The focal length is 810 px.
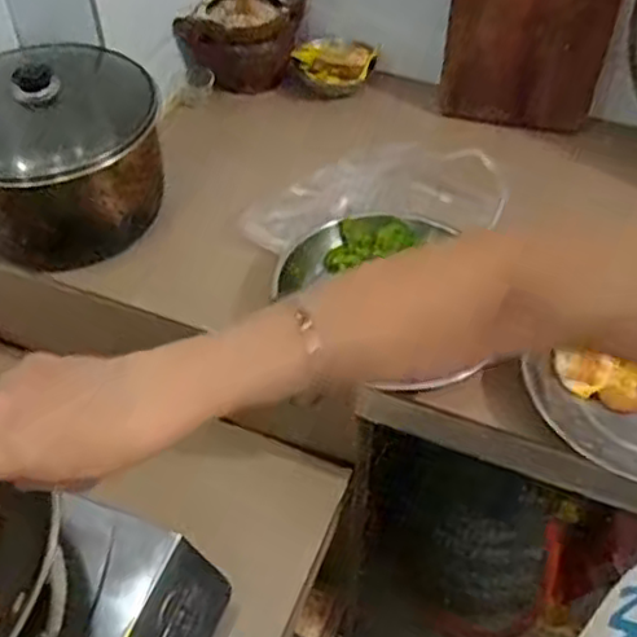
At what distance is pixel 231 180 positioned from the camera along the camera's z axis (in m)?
1.07

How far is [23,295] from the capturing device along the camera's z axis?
877mm

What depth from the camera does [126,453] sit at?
0.43m

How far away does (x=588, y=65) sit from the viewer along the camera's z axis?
97.7cm

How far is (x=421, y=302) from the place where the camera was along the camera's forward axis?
42.4cm

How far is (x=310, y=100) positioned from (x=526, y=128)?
27.9 centimetres

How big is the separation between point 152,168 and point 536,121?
1.690 ft

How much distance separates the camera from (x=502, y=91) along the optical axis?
1.02 metres

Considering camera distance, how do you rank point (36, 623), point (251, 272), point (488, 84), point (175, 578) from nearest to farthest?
point (36, 623) < point (175, 578) < point (251, 272) < point (488, 84)

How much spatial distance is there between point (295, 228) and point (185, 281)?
12.8cm

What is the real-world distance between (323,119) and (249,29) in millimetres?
147

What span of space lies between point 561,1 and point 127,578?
768 mm

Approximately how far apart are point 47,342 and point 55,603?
359 millimetres

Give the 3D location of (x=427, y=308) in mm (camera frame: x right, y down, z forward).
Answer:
(57, -5, 424)

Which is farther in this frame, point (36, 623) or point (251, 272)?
point (251, 272)

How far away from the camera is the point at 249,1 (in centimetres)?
102.4

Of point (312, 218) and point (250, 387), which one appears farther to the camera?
point (312, 218)

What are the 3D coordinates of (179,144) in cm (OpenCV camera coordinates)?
(-18.3, -22.9, 105.4)

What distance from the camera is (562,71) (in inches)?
39.13

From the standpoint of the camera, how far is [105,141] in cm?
91.1

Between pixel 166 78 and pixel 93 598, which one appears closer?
pixel 93 598

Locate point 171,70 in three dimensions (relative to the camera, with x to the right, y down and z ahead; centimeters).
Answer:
(-18.7, -31.6, 102.2)

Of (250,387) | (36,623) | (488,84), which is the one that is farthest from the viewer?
(488,84)
